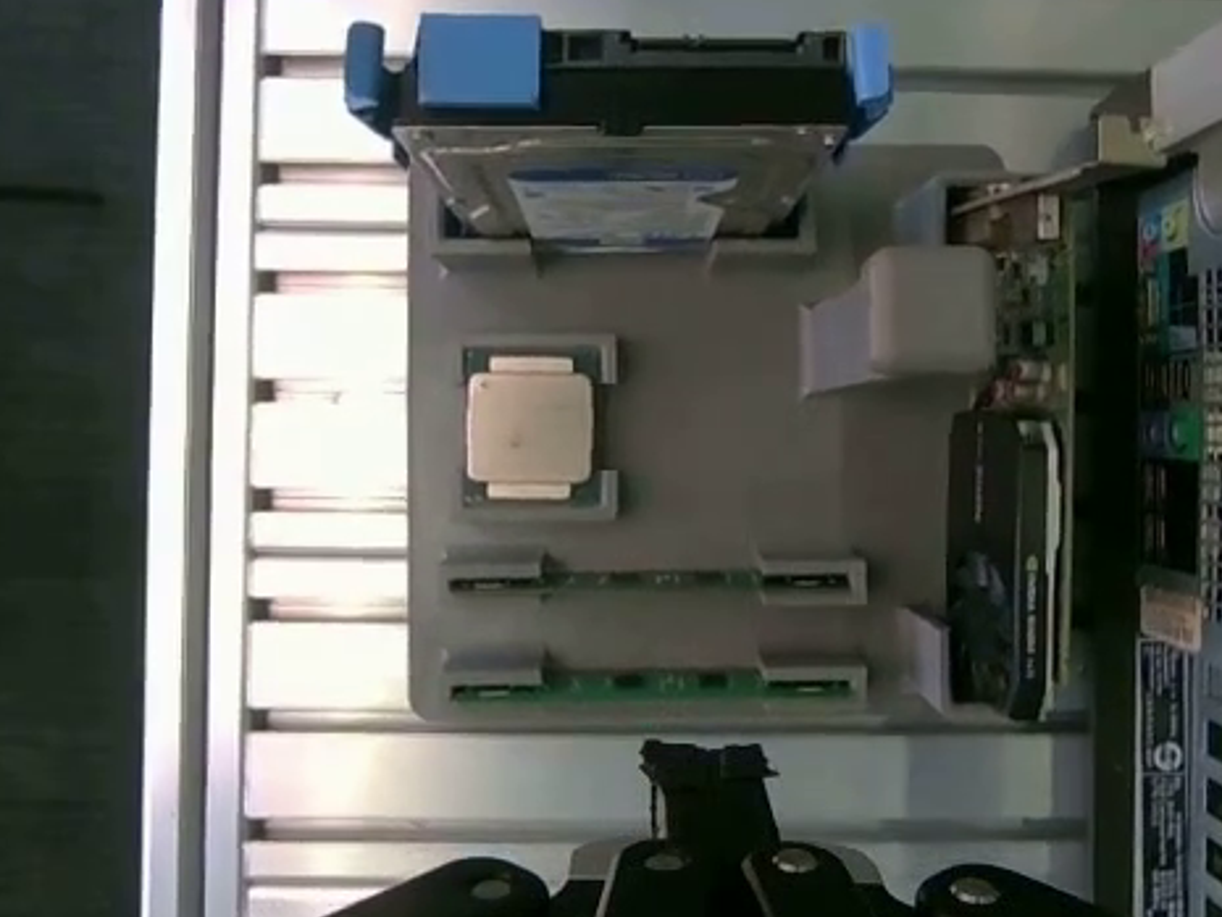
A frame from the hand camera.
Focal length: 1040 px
Moving straight from the camera at a steady speed, which of the blue-labelled hard drive or the square silver processor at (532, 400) would be reached later?

The square silver processor

Reading the photo as a north-up map, which of the blue-labelled hard drive or the square silver processor would you reach first when walking in from its northern edge?

The blue-labelled hard drive

If the image were displayed upside down on a monitor, which of the square silver processor or the blue-labelled hard drive would a viewer see further down the screen?

The blue-labelled hard drive

